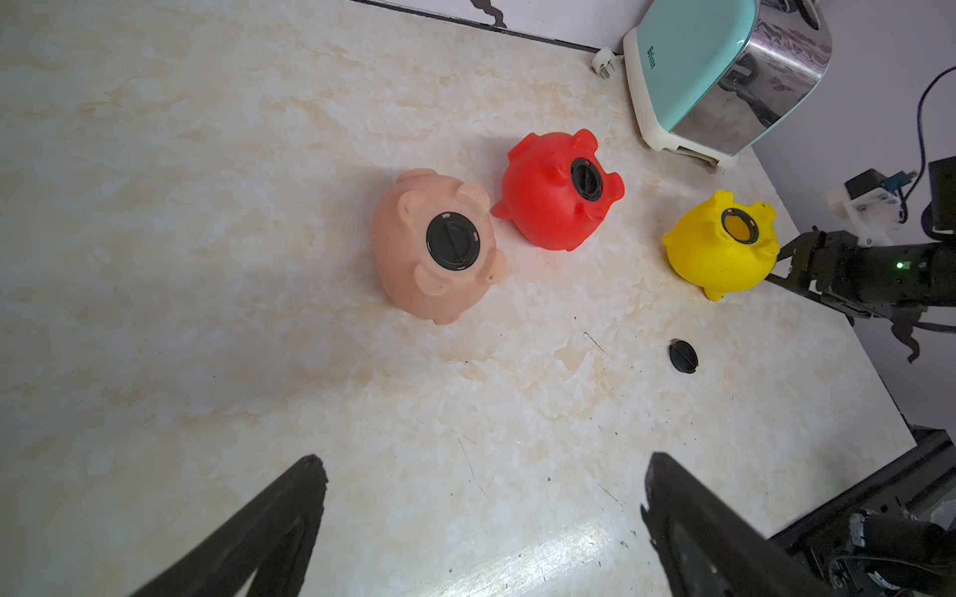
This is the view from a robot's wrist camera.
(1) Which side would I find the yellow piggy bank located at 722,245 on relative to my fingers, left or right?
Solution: right
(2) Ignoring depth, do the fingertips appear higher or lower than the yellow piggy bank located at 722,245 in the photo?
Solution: lower
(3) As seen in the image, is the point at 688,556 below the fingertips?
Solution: yes
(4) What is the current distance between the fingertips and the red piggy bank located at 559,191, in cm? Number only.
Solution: 26.6
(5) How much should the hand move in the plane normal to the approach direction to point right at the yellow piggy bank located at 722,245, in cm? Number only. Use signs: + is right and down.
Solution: [26.8, 4.3]
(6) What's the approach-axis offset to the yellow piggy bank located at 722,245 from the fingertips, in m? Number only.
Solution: 0.291
